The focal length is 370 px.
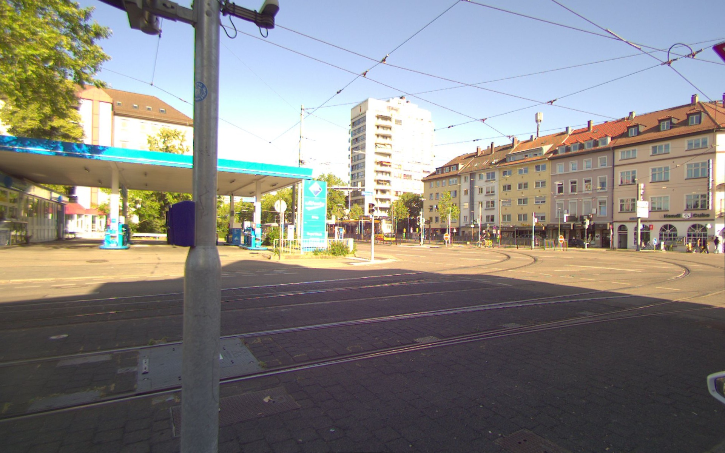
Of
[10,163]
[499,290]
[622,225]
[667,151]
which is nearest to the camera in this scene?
[499,290]

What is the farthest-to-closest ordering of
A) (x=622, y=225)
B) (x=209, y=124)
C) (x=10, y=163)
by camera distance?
(x=622, y=225) > (x=10, y=163) > (x=209, y=124)

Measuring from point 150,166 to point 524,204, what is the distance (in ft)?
202

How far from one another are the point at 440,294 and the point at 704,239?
180ft

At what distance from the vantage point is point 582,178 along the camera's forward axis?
58.8 meters

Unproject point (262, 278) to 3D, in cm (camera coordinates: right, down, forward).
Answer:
(-279, 129, 1007)

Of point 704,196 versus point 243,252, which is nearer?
point 243,252

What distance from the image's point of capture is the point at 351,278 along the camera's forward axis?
10.3 m

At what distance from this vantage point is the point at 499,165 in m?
72.2

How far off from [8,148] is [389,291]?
19607mm

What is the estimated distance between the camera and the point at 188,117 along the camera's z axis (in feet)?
5.44

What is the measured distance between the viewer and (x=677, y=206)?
1889 inches

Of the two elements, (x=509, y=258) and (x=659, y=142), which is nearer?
(x=509, y=258)

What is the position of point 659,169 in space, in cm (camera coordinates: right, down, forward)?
(3948, -769, 4983)

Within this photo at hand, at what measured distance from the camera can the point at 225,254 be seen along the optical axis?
1838 cm

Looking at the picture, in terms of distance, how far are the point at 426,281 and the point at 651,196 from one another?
55.7 metres

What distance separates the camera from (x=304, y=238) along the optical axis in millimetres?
19665

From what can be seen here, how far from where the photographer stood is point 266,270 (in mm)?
13152

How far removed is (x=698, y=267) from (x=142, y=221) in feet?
177

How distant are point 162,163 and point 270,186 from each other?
10891 millimetres

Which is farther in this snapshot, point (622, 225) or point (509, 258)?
point (622, 225)

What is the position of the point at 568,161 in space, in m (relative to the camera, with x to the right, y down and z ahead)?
(33.10, -10.59, 60.71)

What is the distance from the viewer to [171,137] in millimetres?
51173
